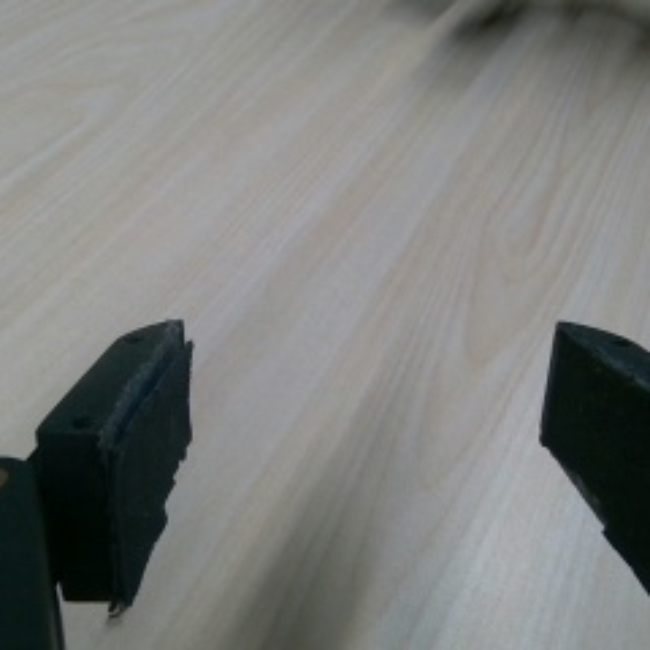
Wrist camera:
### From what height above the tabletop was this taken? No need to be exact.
6 in.

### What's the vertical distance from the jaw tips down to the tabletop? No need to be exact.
2 in.

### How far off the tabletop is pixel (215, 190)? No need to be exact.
0 in.

